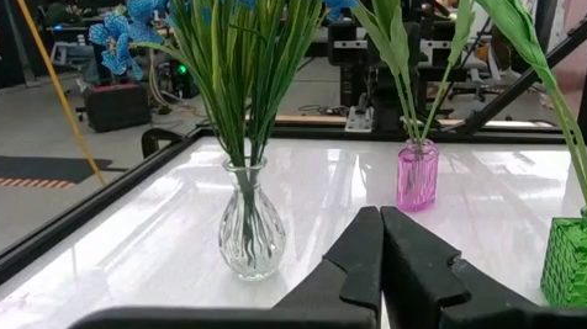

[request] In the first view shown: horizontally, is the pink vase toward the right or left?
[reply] right
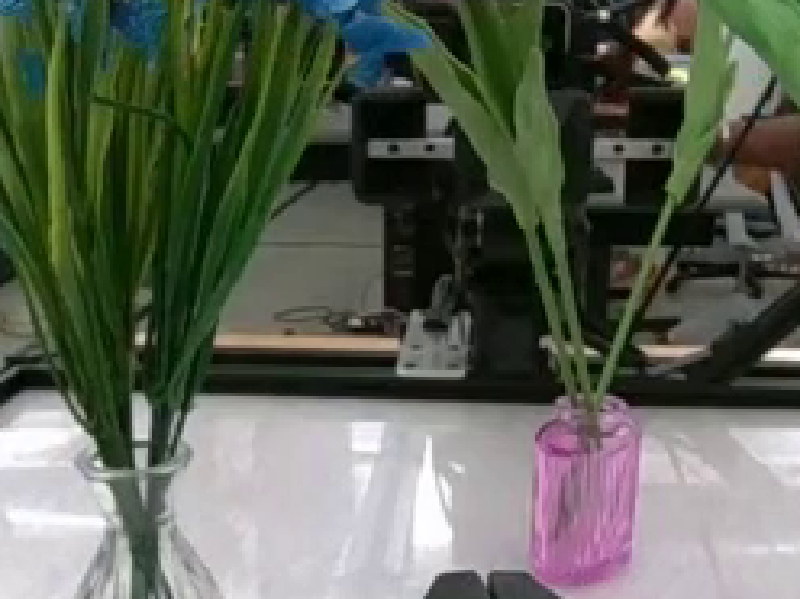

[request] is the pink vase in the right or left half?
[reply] right
